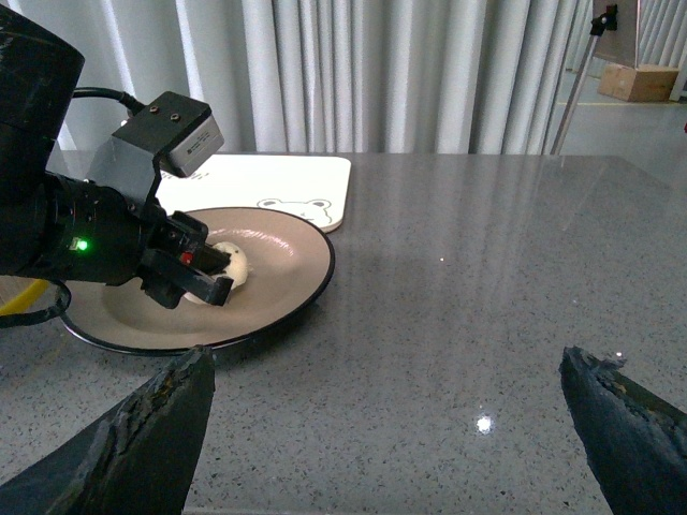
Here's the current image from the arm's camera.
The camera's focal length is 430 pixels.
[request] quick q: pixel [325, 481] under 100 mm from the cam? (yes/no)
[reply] No
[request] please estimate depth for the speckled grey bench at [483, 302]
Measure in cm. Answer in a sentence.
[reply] Measured from the camera, the speckled grey bench at [483, 302] is 39.4 cm away.
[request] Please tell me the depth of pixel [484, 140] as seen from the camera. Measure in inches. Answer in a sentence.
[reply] Relative to the camera, pixel [484, 140] sits at a depth of 31.0 in.
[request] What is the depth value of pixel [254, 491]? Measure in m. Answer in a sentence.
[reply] Pixel [254, 491] has a depth from the camera of 0.238 m.
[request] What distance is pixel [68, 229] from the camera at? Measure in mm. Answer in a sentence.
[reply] From the lens, pixel [68, 229] is about 231 mm away.
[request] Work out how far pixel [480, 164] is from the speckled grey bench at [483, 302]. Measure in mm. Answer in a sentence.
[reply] The actual distance between pixel [480, 164] and the speckled grey bench at [483, 302] is close to 413 mm.
